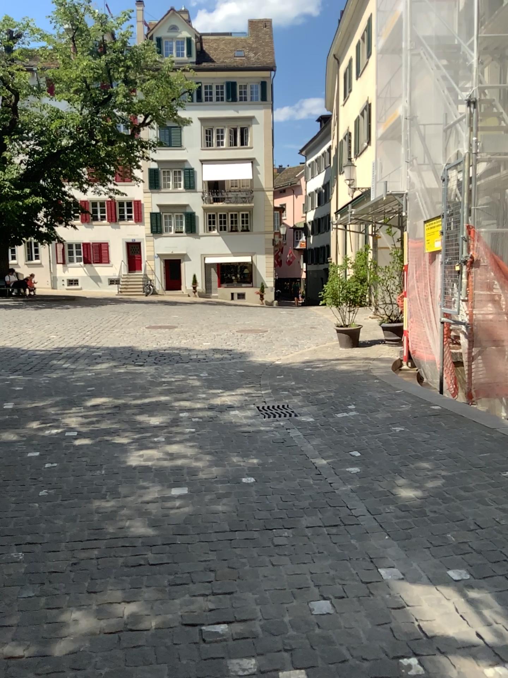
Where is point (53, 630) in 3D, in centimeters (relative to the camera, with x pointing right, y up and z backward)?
(-80, -116, -222)

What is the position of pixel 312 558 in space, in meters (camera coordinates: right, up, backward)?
(0.28, -1.10, -2.80)

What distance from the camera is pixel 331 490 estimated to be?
3.70 m

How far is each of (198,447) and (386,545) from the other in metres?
1.99

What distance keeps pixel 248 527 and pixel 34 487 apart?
1.51 meters

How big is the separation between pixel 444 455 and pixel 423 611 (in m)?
2.01

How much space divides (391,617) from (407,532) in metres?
0.81

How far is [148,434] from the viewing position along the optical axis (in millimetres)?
4879

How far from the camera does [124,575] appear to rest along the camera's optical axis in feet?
8.63

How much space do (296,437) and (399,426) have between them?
93 centimetres

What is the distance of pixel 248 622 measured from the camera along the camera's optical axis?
7.46 feet

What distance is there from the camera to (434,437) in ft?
15.2

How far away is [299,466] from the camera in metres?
4.16

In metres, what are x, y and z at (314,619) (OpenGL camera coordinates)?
(0.24, -1.15, -2.29)

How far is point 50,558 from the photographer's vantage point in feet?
9.12

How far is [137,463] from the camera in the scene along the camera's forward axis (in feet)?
13.6

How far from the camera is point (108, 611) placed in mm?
2342
